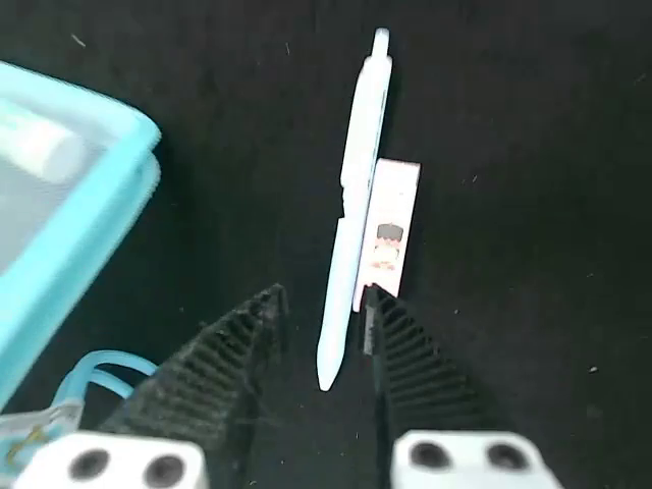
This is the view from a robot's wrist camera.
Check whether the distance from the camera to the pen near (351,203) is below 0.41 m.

yep

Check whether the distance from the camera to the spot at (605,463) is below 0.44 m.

yep

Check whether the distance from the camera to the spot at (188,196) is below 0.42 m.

yep

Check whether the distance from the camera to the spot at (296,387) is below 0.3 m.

yep

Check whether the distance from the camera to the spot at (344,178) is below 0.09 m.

nope

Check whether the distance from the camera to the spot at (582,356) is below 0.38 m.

yep

